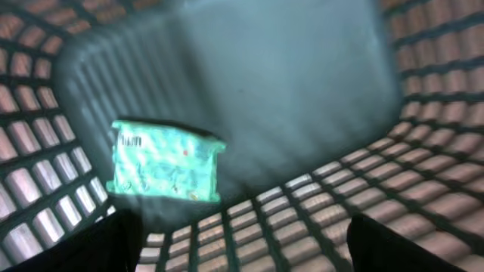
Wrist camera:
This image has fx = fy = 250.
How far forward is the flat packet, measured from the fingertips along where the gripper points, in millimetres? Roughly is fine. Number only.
149
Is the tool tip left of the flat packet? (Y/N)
N
